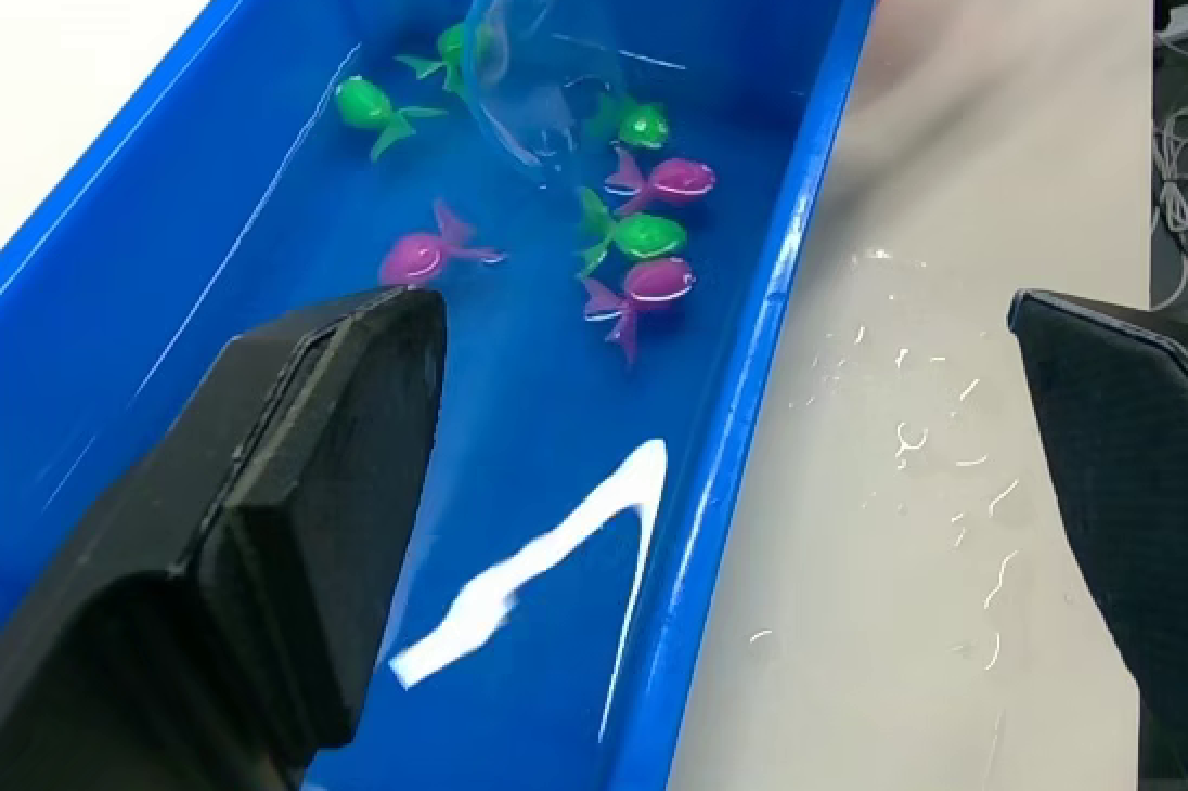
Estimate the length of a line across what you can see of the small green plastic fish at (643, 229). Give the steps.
Actual span ≈ 3.3 cm
Edge pixels: (587, 231), (684, 229)
Apparent span = √((684 − 587)² + (231 − 229)²) = 97 px
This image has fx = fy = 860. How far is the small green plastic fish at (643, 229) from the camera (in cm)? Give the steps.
Distance = focal length × actual span / apparent span = 860 × 3.3 / 97 = 29.3 cm
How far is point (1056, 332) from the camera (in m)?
0.090
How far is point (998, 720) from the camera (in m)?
0.252
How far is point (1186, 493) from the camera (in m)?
0.069
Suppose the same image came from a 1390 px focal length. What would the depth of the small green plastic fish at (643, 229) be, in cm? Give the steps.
Distance = focal length × actual span / apparent span = 1390 × 3.3 / 97 = 47.3 cm
